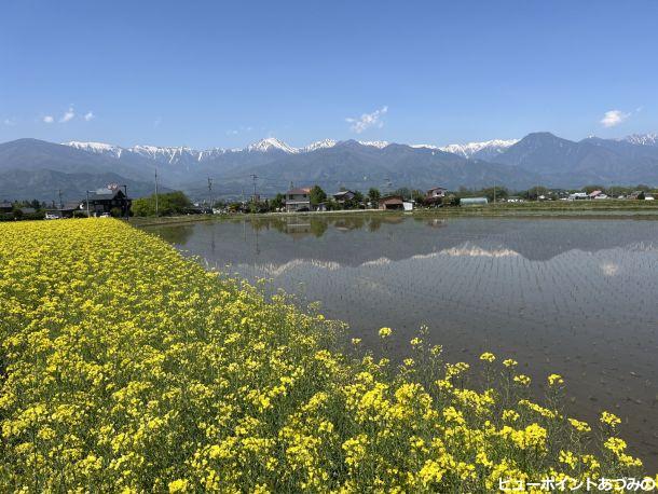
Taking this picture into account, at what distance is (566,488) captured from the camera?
5.29 m

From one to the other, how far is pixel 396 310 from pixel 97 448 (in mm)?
13391

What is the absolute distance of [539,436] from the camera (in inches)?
213

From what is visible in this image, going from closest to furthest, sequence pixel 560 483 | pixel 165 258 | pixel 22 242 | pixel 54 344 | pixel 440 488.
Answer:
pixel 560 483, pixel 440 488, pixel 54 344, pixel 165 258, pixel 22 242

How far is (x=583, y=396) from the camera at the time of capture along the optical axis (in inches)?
399

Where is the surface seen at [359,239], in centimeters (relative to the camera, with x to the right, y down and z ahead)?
(370, -84, 4597)

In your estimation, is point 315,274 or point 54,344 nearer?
point 54,344

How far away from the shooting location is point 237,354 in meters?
9.40

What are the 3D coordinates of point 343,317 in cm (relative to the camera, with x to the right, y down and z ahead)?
(65, 314, 1697)

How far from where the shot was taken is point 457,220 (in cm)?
7338

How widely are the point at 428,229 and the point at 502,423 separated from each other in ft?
167

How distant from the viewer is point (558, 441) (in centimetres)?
754

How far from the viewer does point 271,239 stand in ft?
163

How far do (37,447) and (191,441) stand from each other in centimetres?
240

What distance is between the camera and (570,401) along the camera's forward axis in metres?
9.92

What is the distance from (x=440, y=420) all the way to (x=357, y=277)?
1793cm

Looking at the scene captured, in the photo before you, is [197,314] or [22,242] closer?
[197,314]

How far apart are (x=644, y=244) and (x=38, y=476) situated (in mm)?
44664

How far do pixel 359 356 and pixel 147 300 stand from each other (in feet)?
25.7

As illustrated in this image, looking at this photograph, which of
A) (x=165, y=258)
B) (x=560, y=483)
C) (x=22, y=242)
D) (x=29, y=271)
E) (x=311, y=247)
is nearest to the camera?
(x=560, y=483)

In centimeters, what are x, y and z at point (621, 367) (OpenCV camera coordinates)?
(891, 366, 1162)

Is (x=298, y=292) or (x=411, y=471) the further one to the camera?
(x=298, y=292)

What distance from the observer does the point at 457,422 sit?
20.6 ft
